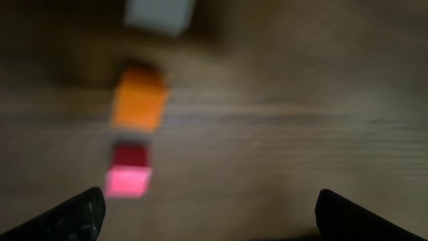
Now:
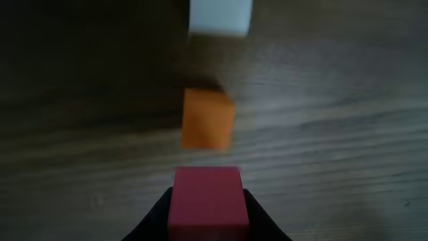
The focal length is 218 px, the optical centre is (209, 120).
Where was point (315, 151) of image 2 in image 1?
[241, 135]
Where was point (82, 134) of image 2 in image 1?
[15, 88]
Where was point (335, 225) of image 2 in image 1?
[249, 195]
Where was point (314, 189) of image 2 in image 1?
[236, 165]
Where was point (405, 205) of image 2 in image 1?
[303, 184]
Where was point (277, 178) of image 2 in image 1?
[207, 153]
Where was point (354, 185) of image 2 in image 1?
[268, 165]
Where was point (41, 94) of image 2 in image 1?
out of view
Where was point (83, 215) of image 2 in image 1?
[12, 167]
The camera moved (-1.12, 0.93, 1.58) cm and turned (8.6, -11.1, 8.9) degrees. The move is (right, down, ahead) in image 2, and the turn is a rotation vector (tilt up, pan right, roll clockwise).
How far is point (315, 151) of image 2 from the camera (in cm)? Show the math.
Same point in image 1: (241, 135)
Lens distortion: small
With the camera's turn undone = (241, 135) rotated by (-8.6, 11.1, -8.9) degrees = (292, 161)
Parallax in x = 292 - 315 = -23 px
Pixels from centre = 292 - 209 = 83 px
Depth = (focal length * move right - pixels from centre * move ahead) / parallax = (218 * (-1.12) - 83 * 1.58) / (-23) = (-244.16 - 131.14) / (-23) = -375.3 / (-23) = 16.3 cm
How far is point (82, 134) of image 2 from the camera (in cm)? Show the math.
Same point in image 1: (15, 88)
Lens distortion: small
With the camera's turn undone = (15, 88) rotated by (-8.6, 11.1, -8.9) degrees = (80, 146)
Parallax in y = 146 - 134 = 12 px
Pixels from centre = 146 - 120 = 26 px
Depth = (focal length * move down - pixels from centre * move ahead) / parallax = (218 * 0.93 - 26 * 1.58) / 12 = (202.74 - 41.08) / 12 = 161.66 / 12 = 13.5 cm
